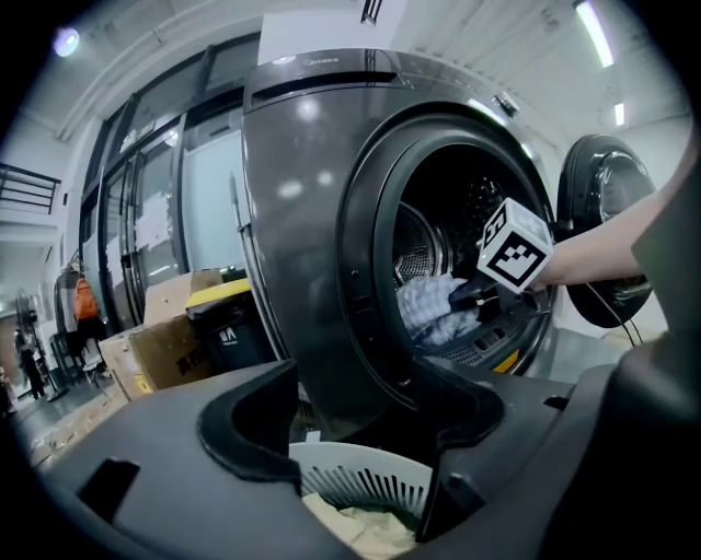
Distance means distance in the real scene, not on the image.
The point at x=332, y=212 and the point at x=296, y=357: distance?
5.6 inches.
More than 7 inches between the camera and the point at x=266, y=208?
No.
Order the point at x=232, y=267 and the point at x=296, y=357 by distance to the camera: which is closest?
The point at x=296, y=357.
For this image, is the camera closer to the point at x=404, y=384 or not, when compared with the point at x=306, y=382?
No.
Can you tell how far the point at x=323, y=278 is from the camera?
5.7 inches.
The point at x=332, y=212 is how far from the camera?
5.5 inches.
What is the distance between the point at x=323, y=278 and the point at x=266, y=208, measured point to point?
3.2 inches.
